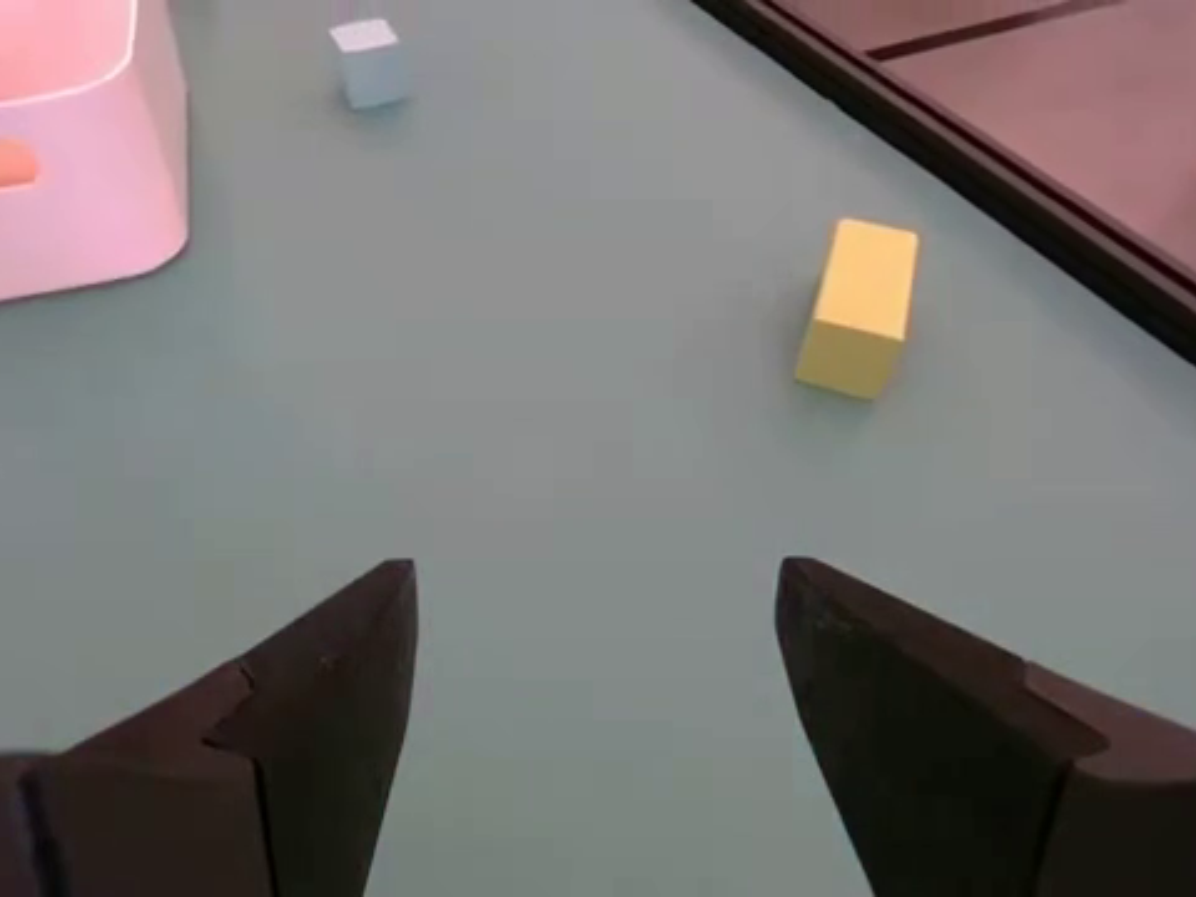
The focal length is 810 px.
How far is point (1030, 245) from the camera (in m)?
0.331
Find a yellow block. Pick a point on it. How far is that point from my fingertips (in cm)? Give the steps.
Where the fingertips would meet: at (594, 590), depth ≈ 10.9 cm
Yellow block: at (853, 345), depth ≈ 27.1 cm
Ahead = object depth − fingertip depth = 27.1 − 10.9 = 16.2 cm
Right of the fingertips ≈ 10.3 cm
Down from the fingertips ≈ -5.5 cm
Total distance = √(ahead² + right² + down²) = √(16.2² + 10.3² + (-5.5)²) = 20.0 cm
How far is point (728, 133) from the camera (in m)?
0.391
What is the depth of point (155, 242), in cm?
32.5
